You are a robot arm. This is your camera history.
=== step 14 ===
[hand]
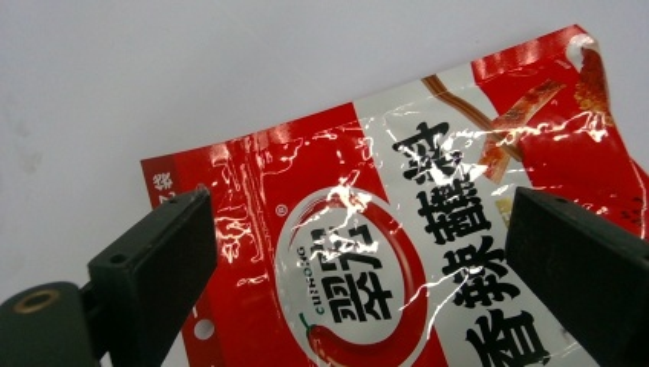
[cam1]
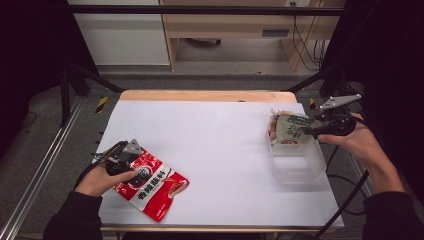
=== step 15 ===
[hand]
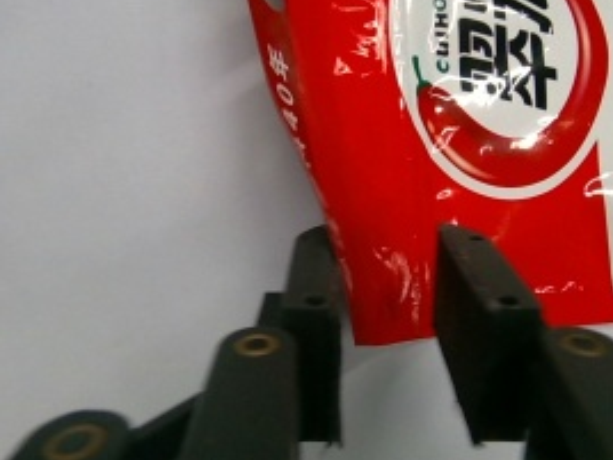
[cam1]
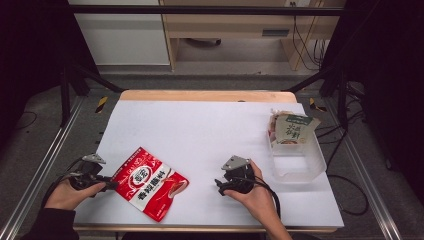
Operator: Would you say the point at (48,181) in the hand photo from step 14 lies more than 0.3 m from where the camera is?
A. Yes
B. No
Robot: B.
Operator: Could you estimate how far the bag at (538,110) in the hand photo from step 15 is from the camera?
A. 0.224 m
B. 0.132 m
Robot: B.
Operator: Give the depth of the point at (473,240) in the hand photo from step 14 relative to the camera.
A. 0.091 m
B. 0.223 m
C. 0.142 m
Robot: C.
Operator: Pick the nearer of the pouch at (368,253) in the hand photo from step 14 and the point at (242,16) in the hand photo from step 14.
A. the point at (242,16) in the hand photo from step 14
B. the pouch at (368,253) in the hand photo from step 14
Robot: B.
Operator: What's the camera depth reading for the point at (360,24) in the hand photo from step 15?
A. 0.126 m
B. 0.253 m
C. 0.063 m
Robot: A.
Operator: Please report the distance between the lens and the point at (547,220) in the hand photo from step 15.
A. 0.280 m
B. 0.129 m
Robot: B.
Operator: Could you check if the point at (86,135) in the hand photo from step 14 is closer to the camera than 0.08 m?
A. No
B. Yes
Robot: A.
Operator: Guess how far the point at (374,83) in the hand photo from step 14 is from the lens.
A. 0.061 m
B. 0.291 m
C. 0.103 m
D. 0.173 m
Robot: D.
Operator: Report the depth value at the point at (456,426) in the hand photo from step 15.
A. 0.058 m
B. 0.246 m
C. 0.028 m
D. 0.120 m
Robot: D.
